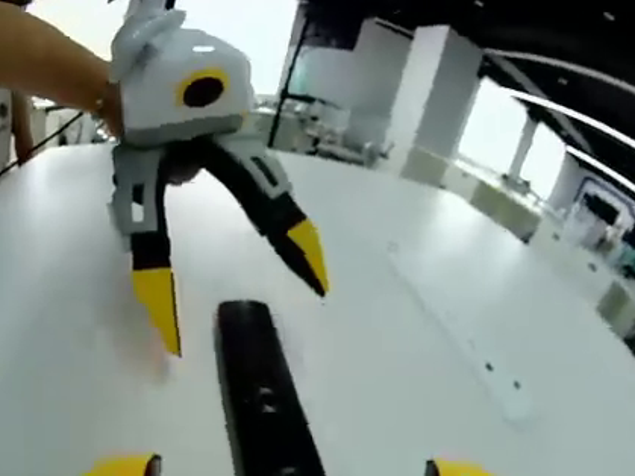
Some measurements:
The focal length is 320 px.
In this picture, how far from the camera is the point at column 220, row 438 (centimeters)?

13.8 centimeters

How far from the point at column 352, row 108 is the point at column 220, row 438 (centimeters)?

324.0 centimeters

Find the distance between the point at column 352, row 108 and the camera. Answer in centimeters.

302.3 centimeters

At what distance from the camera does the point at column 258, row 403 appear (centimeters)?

15.0 centimeters

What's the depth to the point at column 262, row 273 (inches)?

11.3 inches

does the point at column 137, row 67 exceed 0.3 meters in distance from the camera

no

